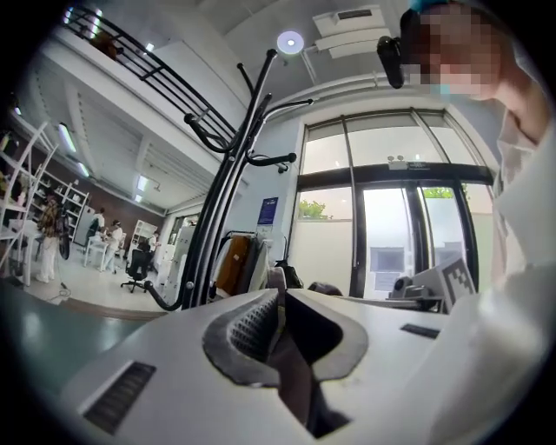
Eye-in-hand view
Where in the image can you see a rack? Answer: x=225, y=205
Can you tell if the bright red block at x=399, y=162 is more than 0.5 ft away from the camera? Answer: not found
